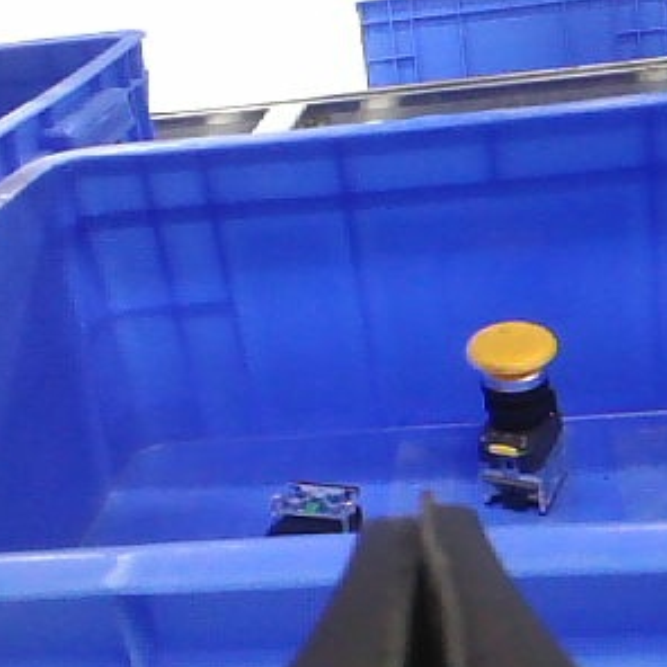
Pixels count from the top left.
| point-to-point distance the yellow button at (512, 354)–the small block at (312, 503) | 10.6 centimetres. |
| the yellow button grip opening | 3.8 centimetres. |
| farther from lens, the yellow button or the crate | The yellow button. |
